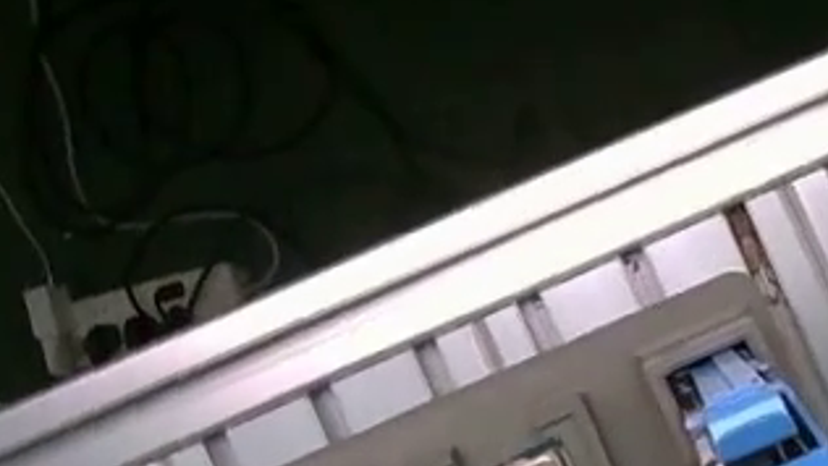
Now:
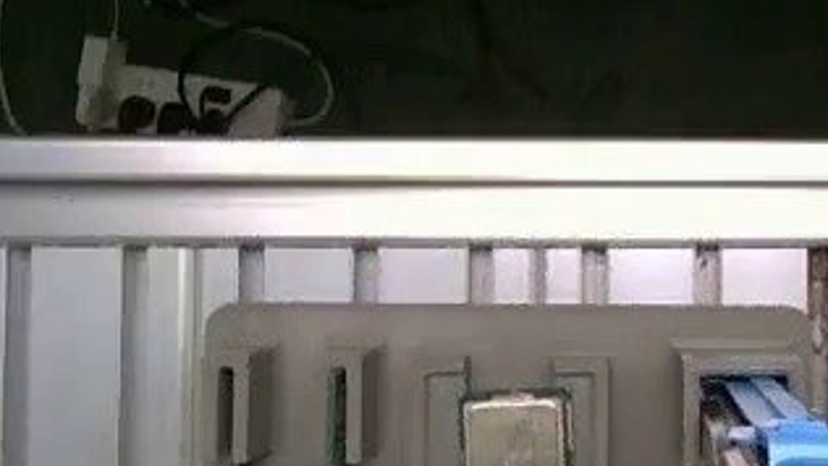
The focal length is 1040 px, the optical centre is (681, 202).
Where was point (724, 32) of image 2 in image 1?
[612, 30]
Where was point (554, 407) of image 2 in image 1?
[550, 460]
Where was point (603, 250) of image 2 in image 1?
[537, 295]
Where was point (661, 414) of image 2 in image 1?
[652, 424]
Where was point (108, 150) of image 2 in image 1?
[51, 401]
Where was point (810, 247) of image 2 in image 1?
[725, 210]
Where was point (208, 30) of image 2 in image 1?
[136, 236]
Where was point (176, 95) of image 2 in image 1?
[132, 309]
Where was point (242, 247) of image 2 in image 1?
[205, 439]
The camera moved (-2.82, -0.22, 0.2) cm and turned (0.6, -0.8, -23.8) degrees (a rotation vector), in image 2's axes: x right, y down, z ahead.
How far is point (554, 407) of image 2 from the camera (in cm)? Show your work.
Same point in image 1: (550, 460)
Lens distortion: small
Without the rotation = (550, 460) rotated by (-0.6, 0.8, 23.8) degrees = (469, 399)
Shift in x = 469 − 554 = -85 px
Pixels from centre = 469 − 681 = -212 px
Depth = (focal length × move right − pixels from centre × move ahead) ÷ shift = (1040 × (-2.82) − (-212) × 0.2) ÷ (-85) = (-2932.8 − (-42.4)) ÷ (-85) = -2890.4 ÷ (-85) = 34.0 cm
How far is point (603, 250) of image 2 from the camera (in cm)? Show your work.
Same point in image 1: (537, 295)
Lens distortion: small
Without the rotation = (537, 295) rotated by (-0.6, 0.8, 23.8) degrees = (524, 242)
Shift in x = 524 − 603 = -79 px
Pixels from centre = 524 − 681 = -157 px
Depth = (focal length × move right − pixels from centre × move ahead) ÷ shift = (1040 × (-2.82) − (-157) × 0.2) ÷ (-79) = (-2932.8 − (-31.4)) ÷ (-79) = -2901.4 ÷ (-79) = 36.7 cm
